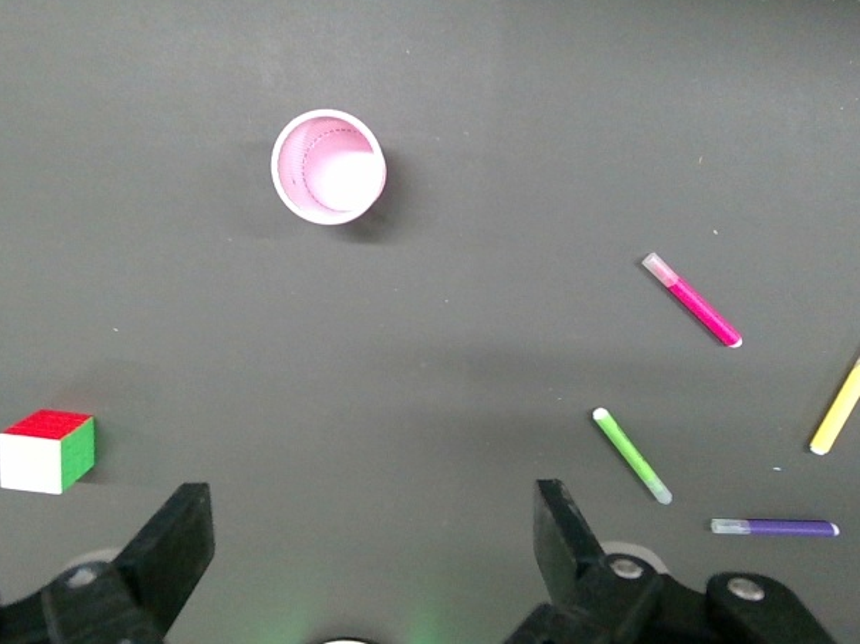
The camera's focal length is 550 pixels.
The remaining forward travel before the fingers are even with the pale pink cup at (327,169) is 38 centimetres.
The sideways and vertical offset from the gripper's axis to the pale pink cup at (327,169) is 7 centimetres left and 16 centimetres up.
